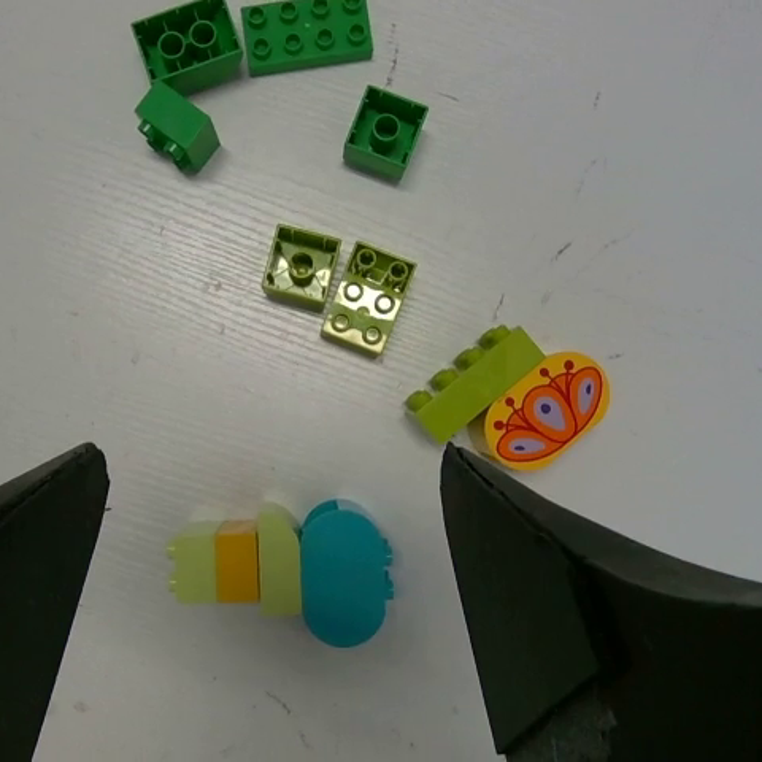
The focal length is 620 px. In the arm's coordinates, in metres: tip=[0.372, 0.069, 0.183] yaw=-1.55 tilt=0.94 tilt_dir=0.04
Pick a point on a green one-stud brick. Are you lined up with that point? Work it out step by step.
Green one-stud brick: at (384, 130)
Where the gripper would land, going straight down: (294, 441)
Error right in the picture ~ 0.043 m
Error up in the picture ~ 0.153 m
Picture right, in the arm's axes = (cos(yaw), sin(yaw)) = (cos(-1.55), sin(-1.55)) = (0.021, -1.000)
Picture up, in the arm's axes = (-sin(yaw), cos(yaw)) = (1.000, 0.021)
Move = error right * picture right + error up * picture up = 0.043 * (0.021, -1.000) + 0.153 * (1.000, 0.021) = (0.154, -0.040) m
Goal = tip + move = (0.372, 0.069) + (0.154, -0.040) = (0.526, 0.029) m
Length of the move = sqrt(0.154**2 + (-0.040)**2) = 0.159 m
Lined up (within 0.02 m)? 0.159 >= 0.02, so no
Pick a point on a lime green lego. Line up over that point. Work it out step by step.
Lime green lego: at (505, 356)
Where the gripper would land, going straight down: (294, 441)
Error right in the picture ~ 0.097 m
Error up in the picture ~ 0.041 m
Picture right, in the arm's axes = (cos(yaw), sin(yaw)) = (cos(-1.55), sin(-1.55)) = (0.021, -1.000)
Picture up, in the arm's axes = (-sin(yaw), cos(yaw)) = (1.000, 0.021)
Move = error right * picture right + error up * picture up = 0.097 * (0.021, -1.000) + 0.041 * (1.000, 0.021) = (0.043, -0.096) m
Goal = tip + move = (0.372, 0.069) + (0.043, -0.096) = (0.415, -0.027) m
Length of the move = sqrt(0.043**2 + (-0.096)**2) = 0.105 m
Already lined up (within 0.02 m)? 0.105 >= 0.02, so no
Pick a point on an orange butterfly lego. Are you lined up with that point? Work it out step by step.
Orange butterfly lego: at (558, 404)
Where the gripper would land, going straight down: (294, 441)
Error right in the picture ~ 0.121 m
Error up in the picture ~ 0.019 m
Picture right, in the arm's axes = (cos(yaw), sin(yaw)) = (cos(-1.55), sin(-1.55)) = (0.021, -1.000)
Picture up, in the arm's axes = (-sin(yaw), cos(yaw)) = (1.000, 0.021)
Move = error right * picture right + error up * picture up = 0.121 * (0.021, -1.000) + 0.019 * (1.000, 0.021) = (0.022, -0.121) m
Goal = tip + move = (0.372, 0.069) + (0.022, -0.121) = (0.394, -0.052) m
Length of the move = sqrt(0.022**2 + (-0.121)**2) = 0.123 m
Lined up (within 0.02 m)? 0.123 >= 0.02, so no
